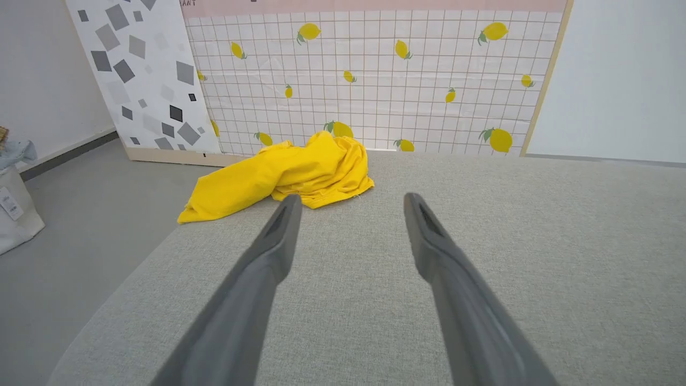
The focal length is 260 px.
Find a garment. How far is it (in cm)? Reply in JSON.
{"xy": [318, 170], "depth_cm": 34.8}
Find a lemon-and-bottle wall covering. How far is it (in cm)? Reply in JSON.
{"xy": [405, 74], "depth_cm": 87.7}
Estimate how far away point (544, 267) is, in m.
0.25
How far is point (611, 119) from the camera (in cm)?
97.6
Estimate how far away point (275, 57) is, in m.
0.92
